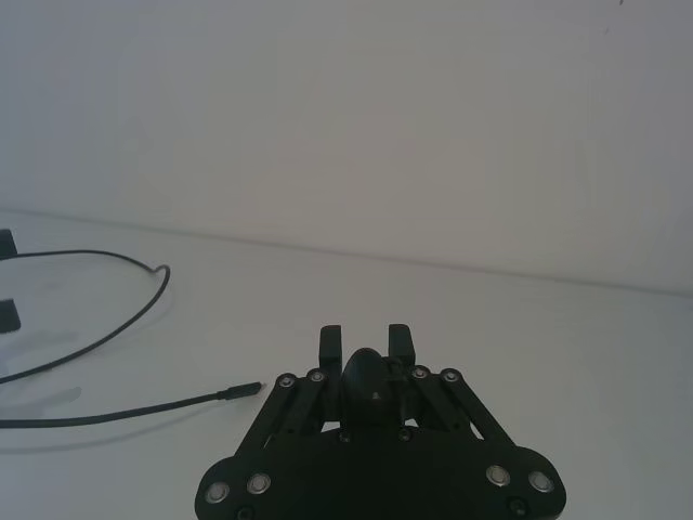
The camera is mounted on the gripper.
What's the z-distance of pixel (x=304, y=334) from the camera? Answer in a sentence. In camera coordinates, pixel (x=304, y=334) has a depth of 437 mm.
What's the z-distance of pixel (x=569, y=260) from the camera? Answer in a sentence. In camera coordinates, pixel (x=569, y=260) has a depth of 559 mm.
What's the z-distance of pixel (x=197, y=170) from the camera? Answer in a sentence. In camera coordinates, pixel (x=197, y=170) has a depth of 626 mm.
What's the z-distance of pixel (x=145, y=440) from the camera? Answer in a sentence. In camera coordinates, pixel (x=145, y=440) has a depth of 316 mm.
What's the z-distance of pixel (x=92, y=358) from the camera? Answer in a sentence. In camera coordinates, pixel (x=92, y=358) has a depth of 395 mm.
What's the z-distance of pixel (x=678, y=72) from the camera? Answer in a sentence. In camera coordinates, pixel (x=678, y=72) has a depth of 433 mm.
